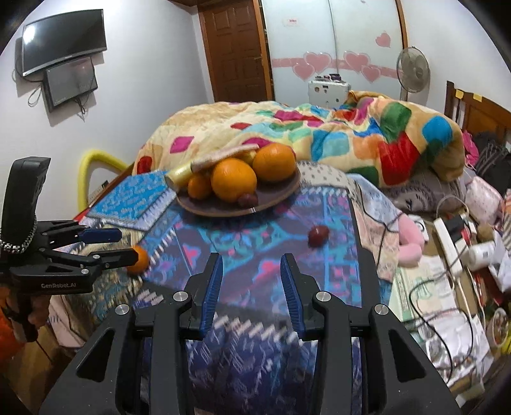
distance from camera to the small dark red fruit = 20 cm
